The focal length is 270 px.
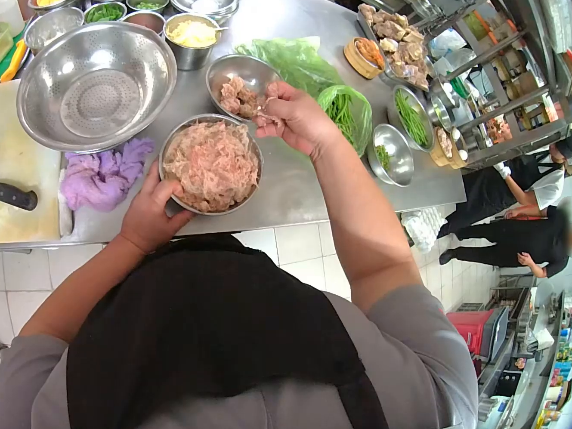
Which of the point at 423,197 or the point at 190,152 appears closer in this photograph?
the point at 190,152

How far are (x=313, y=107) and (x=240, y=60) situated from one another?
0.722 ft

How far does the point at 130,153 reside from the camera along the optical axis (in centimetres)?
39.3

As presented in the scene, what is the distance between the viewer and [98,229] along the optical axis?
368 millimetres

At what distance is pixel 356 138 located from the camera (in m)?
0.663

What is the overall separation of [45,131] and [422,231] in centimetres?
165.2

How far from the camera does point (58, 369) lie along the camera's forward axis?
12.0cm

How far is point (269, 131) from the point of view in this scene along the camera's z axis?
1.317ft

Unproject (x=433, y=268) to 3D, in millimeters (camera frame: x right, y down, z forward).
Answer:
(1371, 477, 2112)

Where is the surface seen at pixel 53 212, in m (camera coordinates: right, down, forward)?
(-0.371, -0.002, 0.306)

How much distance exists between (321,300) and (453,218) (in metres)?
1.824

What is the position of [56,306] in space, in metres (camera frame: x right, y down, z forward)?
(-0.264, 0.116, 0.211)

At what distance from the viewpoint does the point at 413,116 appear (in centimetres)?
76.9

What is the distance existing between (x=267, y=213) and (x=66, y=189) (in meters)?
0.372

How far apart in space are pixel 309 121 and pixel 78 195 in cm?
38.3

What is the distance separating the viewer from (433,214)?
1.488m

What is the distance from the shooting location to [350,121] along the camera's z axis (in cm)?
65.6

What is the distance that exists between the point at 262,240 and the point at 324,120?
42.75 inches

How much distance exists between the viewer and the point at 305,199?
567 mm
